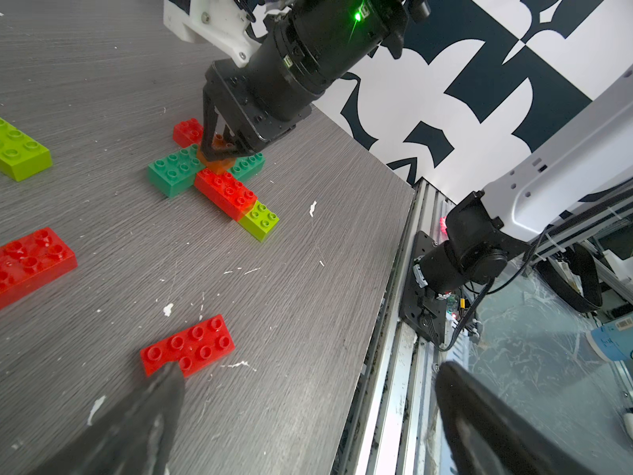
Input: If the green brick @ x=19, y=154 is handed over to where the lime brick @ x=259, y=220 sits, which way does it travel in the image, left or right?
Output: right
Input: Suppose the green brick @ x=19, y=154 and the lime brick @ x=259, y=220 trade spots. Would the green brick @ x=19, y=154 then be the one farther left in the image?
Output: no
